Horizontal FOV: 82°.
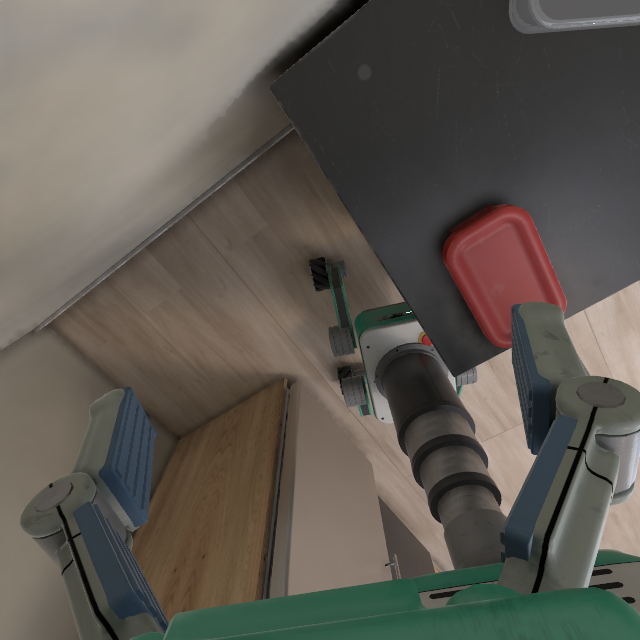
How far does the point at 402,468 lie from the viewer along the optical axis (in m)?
1.686

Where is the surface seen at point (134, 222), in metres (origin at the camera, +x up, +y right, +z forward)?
(0.182, -0.347, 0.683)

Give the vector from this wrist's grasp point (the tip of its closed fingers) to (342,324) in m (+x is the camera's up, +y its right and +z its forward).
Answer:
(0.006, 0.063, 0.897)

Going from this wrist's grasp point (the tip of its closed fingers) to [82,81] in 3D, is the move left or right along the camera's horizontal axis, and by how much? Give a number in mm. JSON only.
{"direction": "left", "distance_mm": 113}

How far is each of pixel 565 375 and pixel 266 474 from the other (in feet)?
3.512

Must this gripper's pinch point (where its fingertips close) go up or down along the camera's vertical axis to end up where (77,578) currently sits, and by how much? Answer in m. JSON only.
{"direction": "down", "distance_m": 0.032}

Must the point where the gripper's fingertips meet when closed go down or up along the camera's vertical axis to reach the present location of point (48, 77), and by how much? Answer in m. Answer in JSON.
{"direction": "up", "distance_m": 0.122}

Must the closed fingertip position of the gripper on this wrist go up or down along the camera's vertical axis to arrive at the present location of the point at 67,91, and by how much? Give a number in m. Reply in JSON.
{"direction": "up", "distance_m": 0.127}

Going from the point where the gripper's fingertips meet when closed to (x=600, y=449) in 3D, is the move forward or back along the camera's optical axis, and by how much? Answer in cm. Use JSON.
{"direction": "back", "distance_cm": 5.6}

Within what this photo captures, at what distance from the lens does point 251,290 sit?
1.301 metres

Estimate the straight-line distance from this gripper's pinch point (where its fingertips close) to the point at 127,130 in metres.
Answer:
0.252

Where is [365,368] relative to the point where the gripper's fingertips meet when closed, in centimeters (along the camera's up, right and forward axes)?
(-11.3, 12.3, 86.4)

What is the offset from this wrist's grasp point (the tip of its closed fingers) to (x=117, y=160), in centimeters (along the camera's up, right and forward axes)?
(15.4, -17.1, 18.3)

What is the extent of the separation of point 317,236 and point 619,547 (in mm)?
2319

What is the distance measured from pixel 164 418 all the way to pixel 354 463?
81.5 centimetres

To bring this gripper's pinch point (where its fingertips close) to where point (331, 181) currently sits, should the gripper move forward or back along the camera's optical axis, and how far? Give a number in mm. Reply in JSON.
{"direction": "forward", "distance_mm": 270}

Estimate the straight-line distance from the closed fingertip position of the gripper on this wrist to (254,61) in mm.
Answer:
322

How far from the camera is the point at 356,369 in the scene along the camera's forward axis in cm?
144.9

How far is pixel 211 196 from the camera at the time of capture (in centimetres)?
116.2

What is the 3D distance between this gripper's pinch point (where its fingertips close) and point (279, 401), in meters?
1.242
